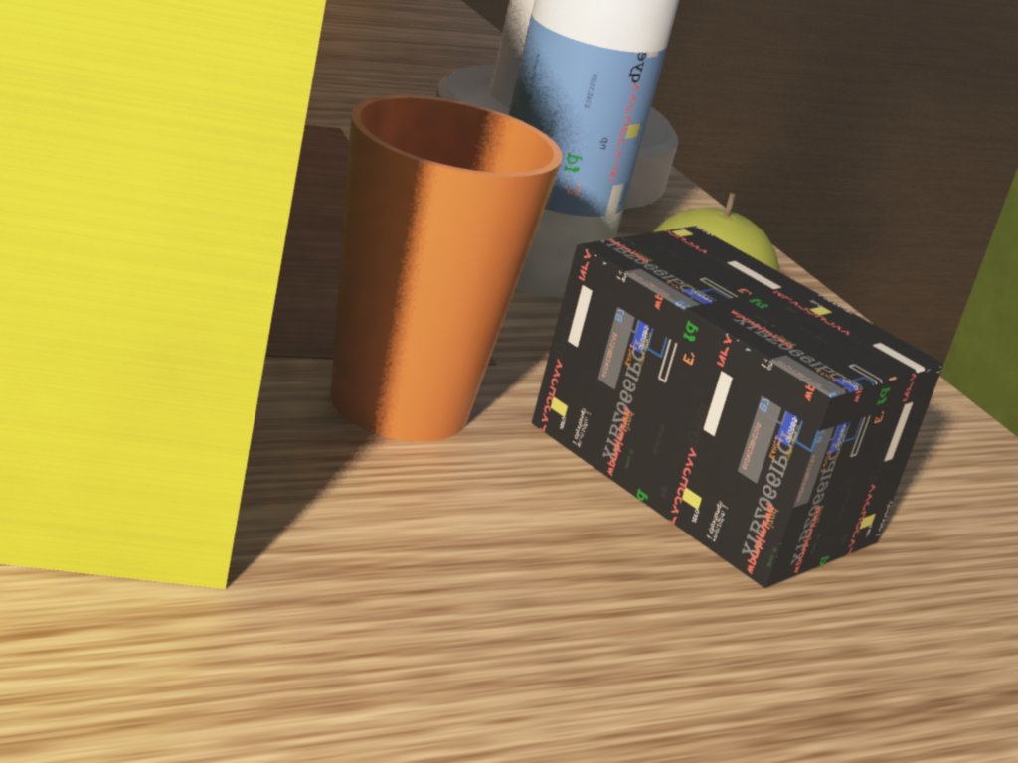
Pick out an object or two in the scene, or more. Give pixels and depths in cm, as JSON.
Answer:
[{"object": "box", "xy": [733, 399], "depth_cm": 56.2}]

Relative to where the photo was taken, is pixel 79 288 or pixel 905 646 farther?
pixel 905 646

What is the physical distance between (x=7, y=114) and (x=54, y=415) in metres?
0.087

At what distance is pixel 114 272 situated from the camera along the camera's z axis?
17.61 inches

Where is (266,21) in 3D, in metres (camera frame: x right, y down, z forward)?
(-0.061, -0.090, 0.420)

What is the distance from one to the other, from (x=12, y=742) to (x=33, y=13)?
0.597ft

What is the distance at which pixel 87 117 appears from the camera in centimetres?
42.7

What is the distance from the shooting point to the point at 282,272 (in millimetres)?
707

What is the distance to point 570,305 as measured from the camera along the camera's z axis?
61.0 centimetres

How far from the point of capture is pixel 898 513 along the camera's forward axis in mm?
636

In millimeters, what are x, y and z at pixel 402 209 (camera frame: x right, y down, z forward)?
(-35, -57, 556)

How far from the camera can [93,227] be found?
441mm

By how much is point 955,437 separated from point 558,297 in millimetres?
182

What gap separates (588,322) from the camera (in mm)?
605

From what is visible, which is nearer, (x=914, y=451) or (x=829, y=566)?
(x=829, y=566)

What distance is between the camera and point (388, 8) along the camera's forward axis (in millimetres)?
1117

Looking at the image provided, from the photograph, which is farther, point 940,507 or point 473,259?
point 940,507
